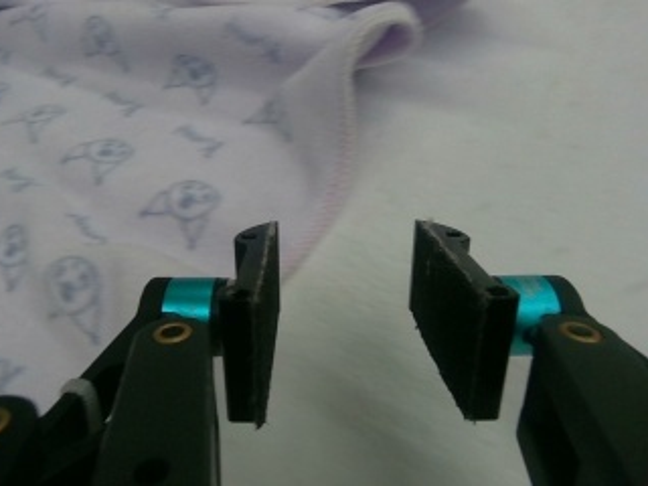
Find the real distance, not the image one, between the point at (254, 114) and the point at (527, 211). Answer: 117 mm
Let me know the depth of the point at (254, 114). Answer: 193 mm
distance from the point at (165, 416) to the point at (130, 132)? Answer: 175 mm
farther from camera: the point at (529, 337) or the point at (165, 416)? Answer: the point at (529, 337)
